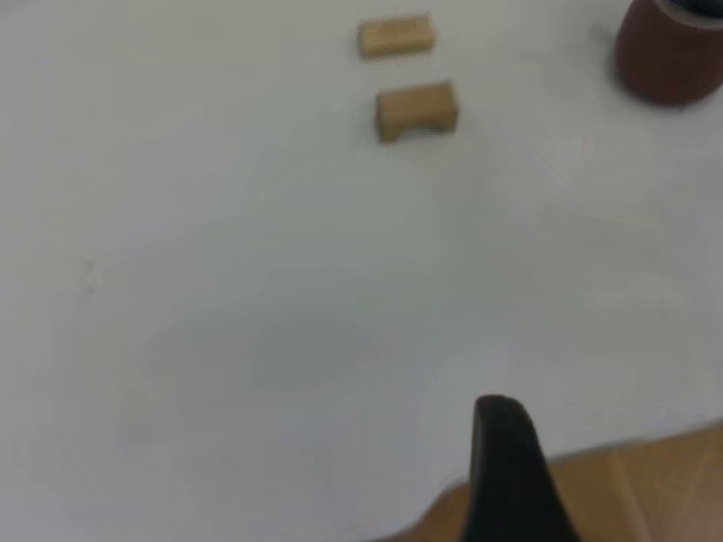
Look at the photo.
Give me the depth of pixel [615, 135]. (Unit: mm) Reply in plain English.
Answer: In camera coordinates, pixel [615, 135] has a depth of 580 mm.
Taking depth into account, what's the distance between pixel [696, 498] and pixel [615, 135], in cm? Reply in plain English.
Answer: The distance from pixel [696, 498] to pixel [615, 135] is 45.6 cm.
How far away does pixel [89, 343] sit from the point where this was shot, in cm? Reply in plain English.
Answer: In camera coordinates, pixel [89, 343] has a depth of 50.9 cm.
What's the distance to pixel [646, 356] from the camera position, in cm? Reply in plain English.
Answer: Measured from the camera, pixel [646, 356] is 49.7 cm away.
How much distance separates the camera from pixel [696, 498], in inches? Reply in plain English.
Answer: Pixel [696, 498] lies at roughly 31.7 in from the camera.
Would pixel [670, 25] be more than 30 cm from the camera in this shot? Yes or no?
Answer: yes
